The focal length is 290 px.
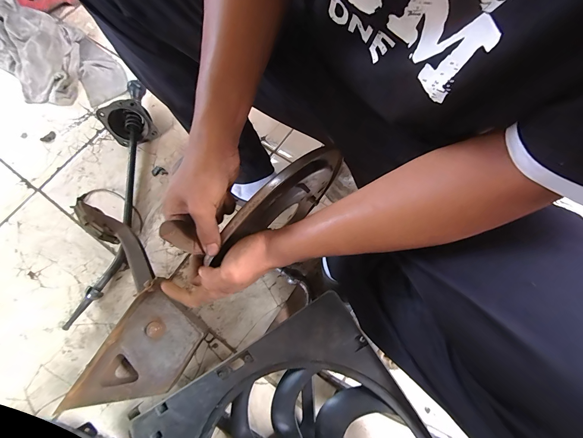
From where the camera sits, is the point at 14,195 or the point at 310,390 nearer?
the point at 310,390

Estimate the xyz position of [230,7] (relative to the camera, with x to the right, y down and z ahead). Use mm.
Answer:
(-61, -209, 281)

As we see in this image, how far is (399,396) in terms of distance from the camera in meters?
0.420

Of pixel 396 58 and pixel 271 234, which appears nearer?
pixel 396 58

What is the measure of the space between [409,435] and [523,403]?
412 millimetres

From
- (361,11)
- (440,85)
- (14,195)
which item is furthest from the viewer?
(14,195)

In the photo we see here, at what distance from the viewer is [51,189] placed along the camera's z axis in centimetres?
67.1

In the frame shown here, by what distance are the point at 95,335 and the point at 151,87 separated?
0.482m

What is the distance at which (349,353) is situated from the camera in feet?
1.496

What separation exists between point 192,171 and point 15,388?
0.593 metres

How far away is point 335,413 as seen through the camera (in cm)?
45.8

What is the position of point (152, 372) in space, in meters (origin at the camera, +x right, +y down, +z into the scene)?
(-0.237, 0.261, 0.486)

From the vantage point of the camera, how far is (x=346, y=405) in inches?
18.00

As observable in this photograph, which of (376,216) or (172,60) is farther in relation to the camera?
(172,60)

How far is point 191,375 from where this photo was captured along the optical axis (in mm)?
536

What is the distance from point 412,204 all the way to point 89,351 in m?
0.641

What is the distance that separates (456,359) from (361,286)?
0.590 feet

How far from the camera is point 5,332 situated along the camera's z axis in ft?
1.832

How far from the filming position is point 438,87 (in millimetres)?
213

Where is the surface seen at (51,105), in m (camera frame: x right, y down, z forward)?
(-0.622, -0.294, 0.737)

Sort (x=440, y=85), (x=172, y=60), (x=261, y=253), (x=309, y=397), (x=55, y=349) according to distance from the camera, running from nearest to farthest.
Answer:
(x=440, y=85)
(x=261, y=253)
(x=172, y=60)
(x=309, y=397)
(x=55, y=349)

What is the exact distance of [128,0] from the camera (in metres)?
0.342

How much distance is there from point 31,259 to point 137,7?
570 mm
